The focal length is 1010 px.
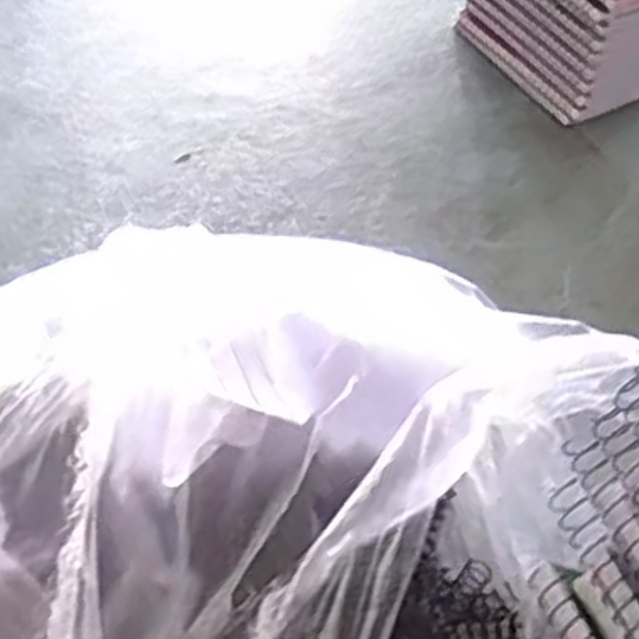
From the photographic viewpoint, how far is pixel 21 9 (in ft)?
2.364

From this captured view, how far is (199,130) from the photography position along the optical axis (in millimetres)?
638

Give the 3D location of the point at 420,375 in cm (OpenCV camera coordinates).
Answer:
(3.8, 2.0, 37.2)

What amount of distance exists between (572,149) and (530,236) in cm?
9.5

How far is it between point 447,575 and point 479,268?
195mm

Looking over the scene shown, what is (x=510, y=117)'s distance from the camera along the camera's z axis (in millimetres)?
658

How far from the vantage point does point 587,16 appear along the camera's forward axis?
577 mm

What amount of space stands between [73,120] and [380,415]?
14.28 inches

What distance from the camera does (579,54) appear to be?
60.4cm

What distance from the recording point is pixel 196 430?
1.179 feet

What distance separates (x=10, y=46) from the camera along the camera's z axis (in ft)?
2.267

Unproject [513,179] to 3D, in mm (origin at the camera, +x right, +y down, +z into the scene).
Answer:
(121, -88, 615)

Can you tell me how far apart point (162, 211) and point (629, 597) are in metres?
0.382

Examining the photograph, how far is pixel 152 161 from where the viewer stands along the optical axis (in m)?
0.623

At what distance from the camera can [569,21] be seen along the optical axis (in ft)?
1.957

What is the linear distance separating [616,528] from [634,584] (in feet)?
0.055

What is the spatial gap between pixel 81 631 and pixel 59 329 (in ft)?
0.397

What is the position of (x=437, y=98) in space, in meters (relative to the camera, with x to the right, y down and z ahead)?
(0.080, -0.150, 0.668)
